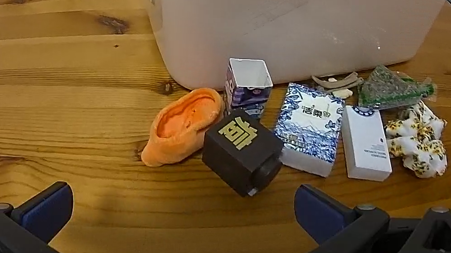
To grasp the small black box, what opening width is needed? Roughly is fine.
49 millimeters
